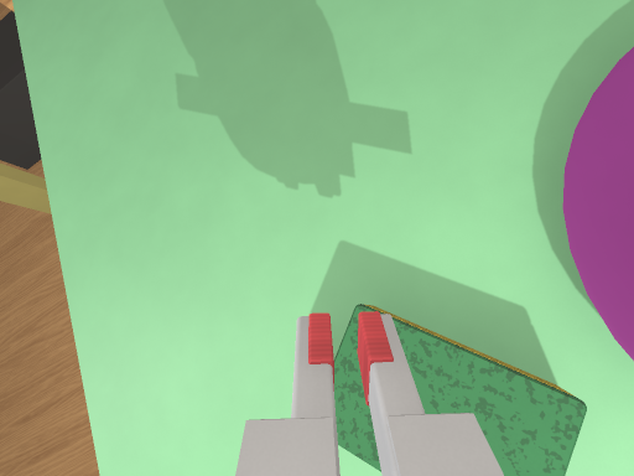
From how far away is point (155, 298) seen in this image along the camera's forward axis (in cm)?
26.7

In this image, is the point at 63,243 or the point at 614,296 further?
the point at 63,243

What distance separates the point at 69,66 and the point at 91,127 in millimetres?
94

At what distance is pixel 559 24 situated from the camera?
0.680 ft

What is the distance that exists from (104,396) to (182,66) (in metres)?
0.28

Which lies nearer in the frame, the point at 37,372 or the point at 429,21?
the point at 429,21

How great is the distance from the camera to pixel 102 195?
1.019 ft

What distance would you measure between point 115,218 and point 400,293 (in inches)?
9.81

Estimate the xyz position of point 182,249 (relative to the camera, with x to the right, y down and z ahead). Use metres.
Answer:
(-0.105, 0.009, 0.267)

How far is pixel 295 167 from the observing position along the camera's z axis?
9.78 inches

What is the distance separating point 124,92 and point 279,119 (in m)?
0.18

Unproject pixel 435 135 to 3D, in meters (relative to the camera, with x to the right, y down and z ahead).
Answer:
(0.076, -0.065, 0.219)

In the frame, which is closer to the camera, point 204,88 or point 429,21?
point 429,21

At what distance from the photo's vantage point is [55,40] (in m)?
0.39

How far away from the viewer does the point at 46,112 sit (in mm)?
366

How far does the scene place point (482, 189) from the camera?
203mm

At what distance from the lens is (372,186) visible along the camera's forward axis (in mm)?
226
